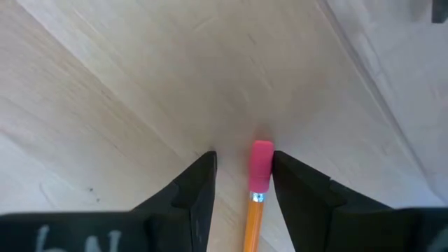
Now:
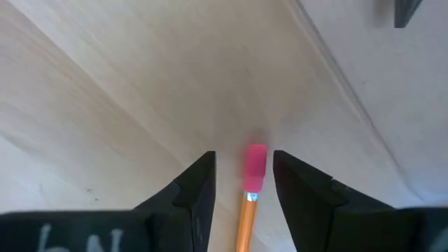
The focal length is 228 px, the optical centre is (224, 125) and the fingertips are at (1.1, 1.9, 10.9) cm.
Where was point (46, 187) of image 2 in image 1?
[47, 187]
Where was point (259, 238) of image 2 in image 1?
[267, 240]
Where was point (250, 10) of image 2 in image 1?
out of view
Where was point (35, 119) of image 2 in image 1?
[34, 115]
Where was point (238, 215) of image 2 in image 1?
[244, 216]
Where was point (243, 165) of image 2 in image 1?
[249, 163]
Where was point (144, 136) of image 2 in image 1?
[146, 133]
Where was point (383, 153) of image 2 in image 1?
[406, 152]
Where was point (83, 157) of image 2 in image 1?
[84, 155]
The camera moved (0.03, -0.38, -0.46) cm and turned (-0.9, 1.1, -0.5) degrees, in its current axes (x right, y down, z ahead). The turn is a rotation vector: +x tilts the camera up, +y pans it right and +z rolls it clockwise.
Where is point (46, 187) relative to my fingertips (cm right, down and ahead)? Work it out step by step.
Match in image 1: (47, 187)
Lens distortion: small
Without the rotation = (47, 187) rotated by (0.9, -1.1, 0.5) degrees = (40, 183)
Shift in x = 40 - 46 = -6 px, too small to triangulate
Depth ~ 11.4 cm
Right of the camera = (x - centre x) * depth / focal length = (46 - 224) * 11.4 / 228 = -8.9 cm
Down from the camera = (y - centre y) * depth / focal length = (187 - 125) * 11.4 / 228 = 3.1 cm
From the fingertips = (right, down, depth) - fingertips = (-8.9, 3.1, 11.4) - (1.1, 1.9, 10.9) = (-10.0, 1.2, 0.5) cm
If I closed now, would that point be between the fingertips? no
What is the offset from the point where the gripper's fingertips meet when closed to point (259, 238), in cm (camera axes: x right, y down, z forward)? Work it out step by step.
Match in image 1: (267, 240)
Lens distortion: small
Without the rotation = (267, 240) rotated by (0.9, -1.1, 0.5) degrees = (261, 236)
Shift in x = 261 - 259 = 2 px, too small to triangulate
Depth ~ 14.6 cm
Right of the camera = (x - centre x) * depth / focal length = (259 - 224) * 14.6 / 228 = 2.2 cm
Down from the camera = (y - centre y) * depth / focal length = (238 - 125) * 14.6 / 228 = 7.2 cm
From the fingertips = (right, down, depth) - fingertips = (2.2, 7.2, 14.6) - (1.1, 1.9, 10.9) = (1.1, 5.3, 3.7) cm
If I closed now, would that point be between the fingertips? no
